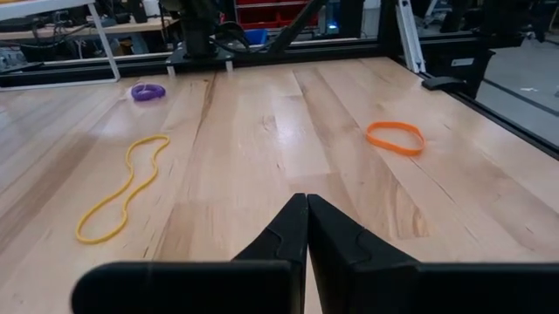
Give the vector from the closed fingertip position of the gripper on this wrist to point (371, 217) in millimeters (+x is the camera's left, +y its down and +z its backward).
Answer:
(-55, 23, -95)

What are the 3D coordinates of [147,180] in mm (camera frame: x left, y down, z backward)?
(121, 19, -254)

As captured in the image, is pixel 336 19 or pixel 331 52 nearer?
pixel 331 52

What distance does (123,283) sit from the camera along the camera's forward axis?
0.035 m

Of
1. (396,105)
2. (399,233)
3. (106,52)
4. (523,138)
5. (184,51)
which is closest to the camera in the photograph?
(399,233)

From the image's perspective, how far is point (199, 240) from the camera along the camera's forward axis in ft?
0.642

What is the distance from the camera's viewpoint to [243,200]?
0.228 m

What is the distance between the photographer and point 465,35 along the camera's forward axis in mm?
569

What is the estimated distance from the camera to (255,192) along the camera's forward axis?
23.4cm

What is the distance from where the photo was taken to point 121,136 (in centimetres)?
32.9

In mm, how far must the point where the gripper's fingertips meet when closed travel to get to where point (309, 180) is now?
134

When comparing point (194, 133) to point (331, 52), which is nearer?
point (194, 133)

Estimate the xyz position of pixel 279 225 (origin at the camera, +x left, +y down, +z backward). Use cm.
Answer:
(0.1, 1.8, -7.8)

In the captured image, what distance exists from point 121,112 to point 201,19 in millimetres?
219

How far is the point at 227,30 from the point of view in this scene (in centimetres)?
56.4

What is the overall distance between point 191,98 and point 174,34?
156.4 cm

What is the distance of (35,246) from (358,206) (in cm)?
23.4

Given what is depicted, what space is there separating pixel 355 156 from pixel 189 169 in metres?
0.158

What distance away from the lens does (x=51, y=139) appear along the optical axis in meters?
0.332

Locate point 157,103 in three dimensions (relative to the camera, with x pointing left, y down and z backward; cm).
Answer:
(18.0, -8.2, -41.0)

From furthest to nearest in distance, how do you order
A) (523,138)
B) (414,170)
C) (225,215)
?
(523,138) > (414,170) > (225,215)

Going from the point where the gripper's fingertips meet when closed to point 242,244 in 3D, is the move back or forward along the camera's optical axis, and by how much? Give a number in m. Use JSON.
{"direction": "forward", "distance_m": 0.081}

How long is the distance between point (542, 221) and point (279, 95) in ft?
1.038

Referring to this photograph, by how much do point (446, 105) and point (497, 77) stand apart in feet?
9.708

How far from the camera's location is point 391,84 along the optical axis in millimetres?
426

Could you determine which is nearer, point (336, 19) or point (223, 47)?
point (223, 47)

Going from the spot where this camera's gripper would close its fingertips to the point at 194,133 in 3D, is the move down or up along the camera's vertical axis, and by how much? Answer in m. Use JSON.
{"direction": "up", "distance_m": 0.050}
